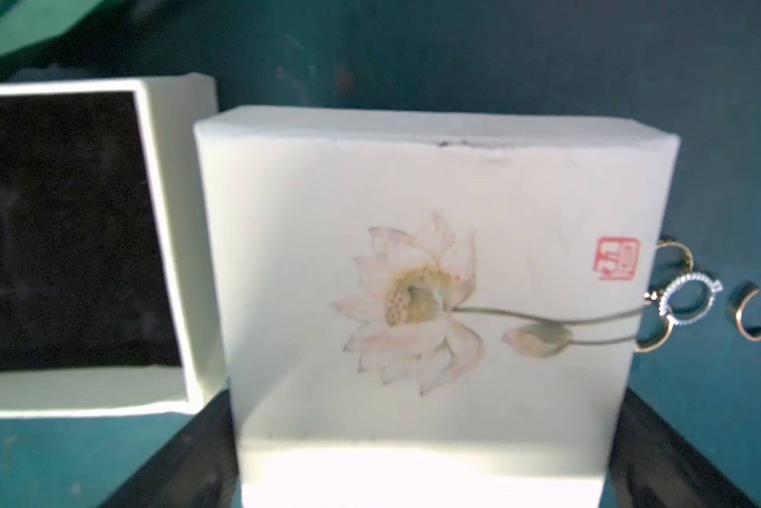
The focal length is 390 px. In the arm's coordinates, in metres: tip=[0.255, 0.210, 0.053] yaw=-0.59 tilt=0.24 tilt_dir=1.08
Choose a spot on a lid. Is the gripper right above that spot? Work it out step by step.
Lid: pixel (521, 194)
Spot straight below the gripper: (415, 425)
Error right in the image ≈ 0.019 m
Error up in the image ≈ 0.056 m
Image right, in the arm's axes = (cos(yaw), sin(yaw)) = (cos(-0.59), sin(-0.59)) = (0.831, -0.556)
Image up, in the arm's axes = (-sin(yaw), cos(yaw)) = (0.556, 0.831)
Move = error right · image right + error up · image up = 0.019 · (0.831, -0.556) + 0.056 · (0.556, 0.831) = (0.047, 0.036) m
Target = tip + move = (0.255, 0.210) + (0.047, 0.036) = (0.302, 0.246) m
Distance to move = √(0.047² + 0.036²) = 0.059 m
Lined up (within 0.02 m)? 0.059 ≥ 0.02, so no
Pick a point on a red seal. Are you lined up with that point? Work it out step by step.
Red seal: pixel (617, 259)
Spot straight below the gripper: (415, 425)
Error right in the image ≈ 0.038 m
Error up in the image ≈ 0.044 m
Image right, in the arm's axes = (cos(yaw), sin(yaw)) = (cos(-0.59), sin(-0.59)) = (0.831, -0.556)
Image up, in the arm's axes = (-sin(yaw), cos(yaw)) = (0.556, 0.831)
Move = error right · image right + error up · image up = 0.038 · (0.831, -0.556) + 0.044 · (0.556, 0.831) = (0.056, 0.015) m
Target = tip + move = (0.255, 0.210) + (0.056, 0.015) = (0.311, 0.225) m
Distance to move = √(0.056² + 0.015²) = 0.058 m
Lined up (within 0.02 m)? 0.058 ≥ 0.02, so no
